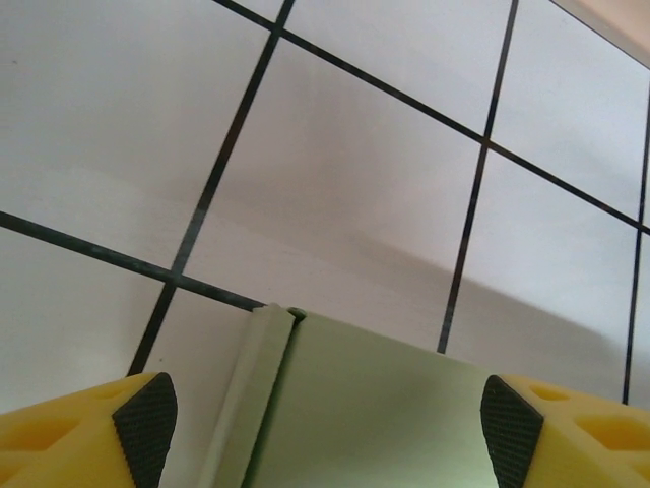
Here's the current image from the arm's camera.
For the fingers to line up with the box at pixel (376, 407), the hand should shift 1.1 cm right.
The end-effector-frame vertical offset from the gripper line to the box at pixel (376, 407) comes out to 0.5 cm down.
